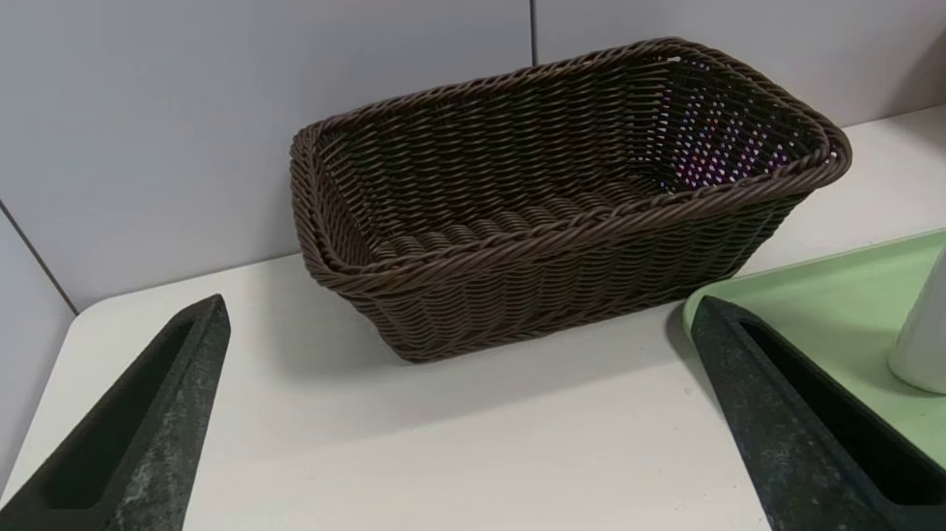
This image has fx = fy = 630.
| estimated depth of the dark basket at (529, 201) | 49.0cm |
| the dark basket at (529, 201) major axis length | 29.3cm |
